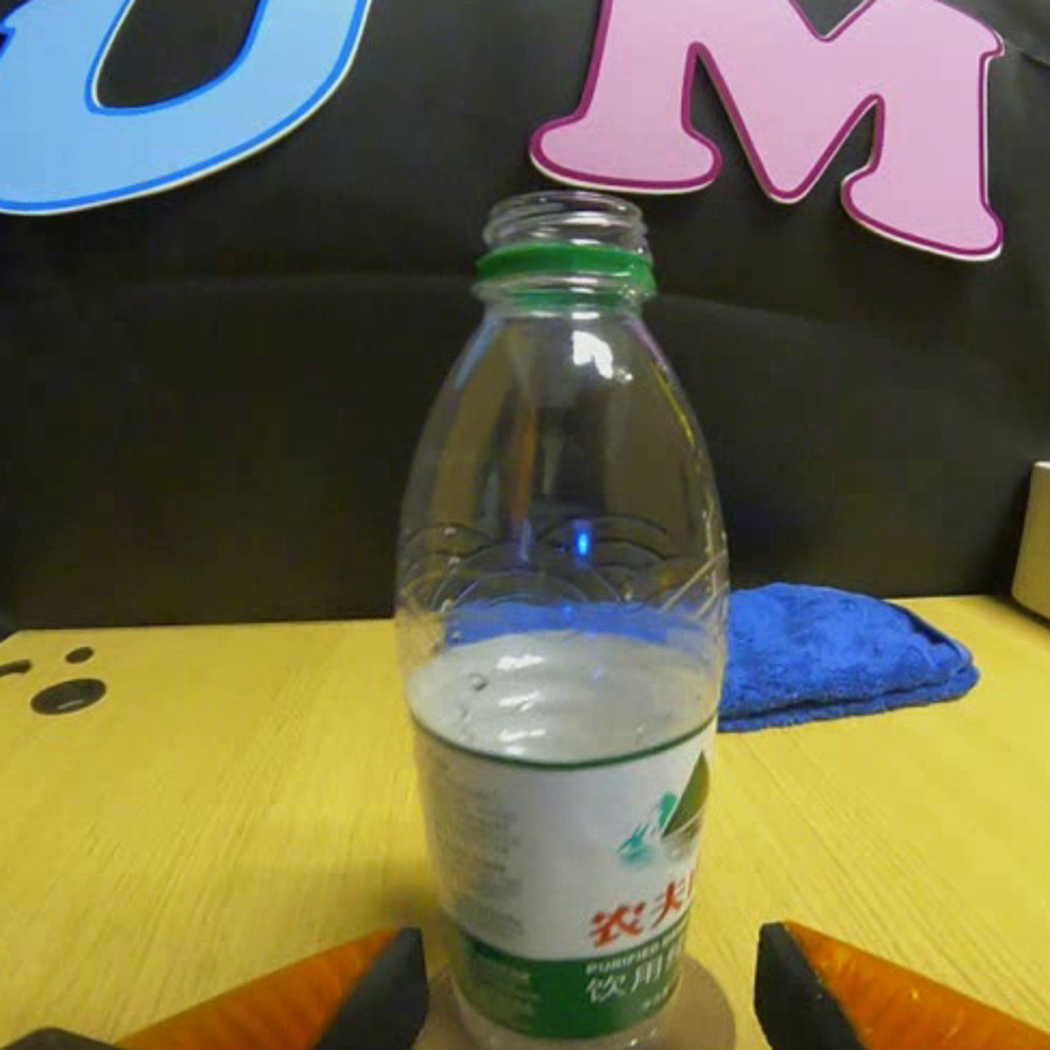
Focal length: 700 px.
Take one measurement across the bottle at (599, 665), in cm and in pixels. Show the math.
Real span ≈ 5.6 cm
Edges: (402, 667), (725, 665)
Span in pixels = √((725 - 402)² + (667 - 665)²) = 323 px
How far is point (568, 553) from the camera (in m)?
0.106
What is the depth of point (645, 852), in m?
0.122
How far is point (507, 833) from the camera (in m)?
0.117
